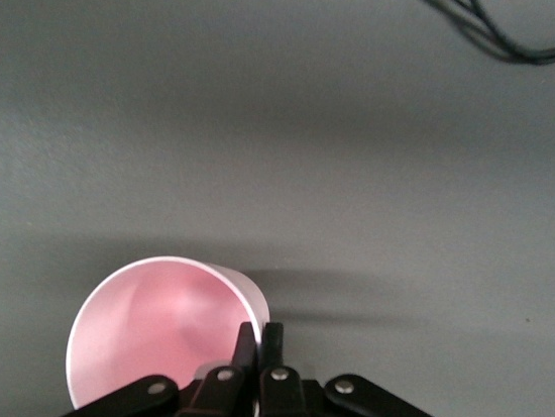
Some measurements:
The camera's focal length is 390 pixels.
Measured in 3D, the distance from the spot at (528, 9) to the spot at (162, 41) is 23 cm.
The depth of the spot at (80, 198) is 24 cm.
The Euclidean distance from the spot at (539, 263) to the spot at (80, 198) measures 29 cm.
Judging by eye, the spot at (372, 3) is 24 cm from the camera.
